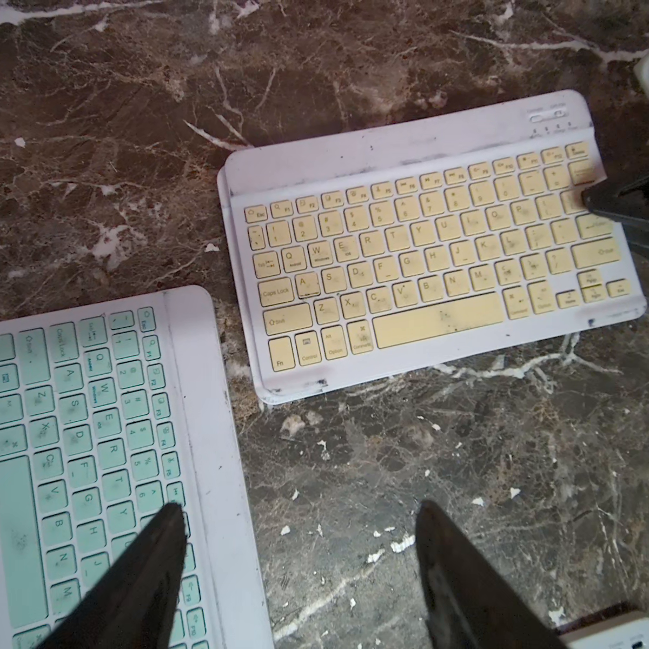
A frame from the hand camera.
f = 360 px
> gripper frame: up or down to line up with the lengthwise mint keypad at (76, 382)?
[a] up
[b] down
[b]
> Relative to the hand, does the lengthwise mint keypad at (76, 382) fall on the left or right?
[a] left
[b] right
[a]
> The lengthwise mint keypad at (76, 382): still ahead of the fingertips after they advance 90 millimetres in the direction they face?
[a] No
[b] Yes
[b]
